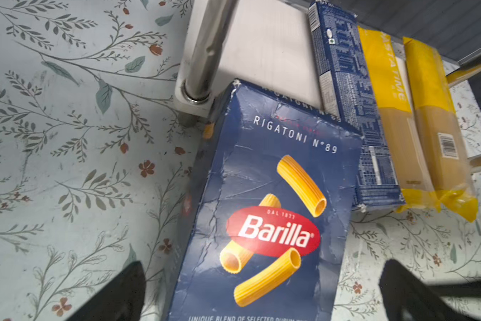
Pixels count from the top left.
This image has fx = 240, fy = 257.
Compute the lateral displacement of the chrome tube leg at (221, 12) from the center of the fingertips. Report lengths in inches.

That's 1.1 inches left.

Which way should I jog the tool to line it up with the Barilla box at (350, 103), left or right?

Right, as far as I can tell.

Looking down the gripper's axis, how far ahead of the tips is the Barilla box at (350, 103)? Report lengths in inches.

Something like 8.4 inches.

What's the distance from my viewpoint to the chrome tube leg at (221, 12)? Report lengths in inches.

I'd say 6.5 inches.

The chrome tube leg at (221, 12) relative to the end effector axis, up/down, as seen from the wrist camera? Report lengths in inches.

It's 3.3 inches up.

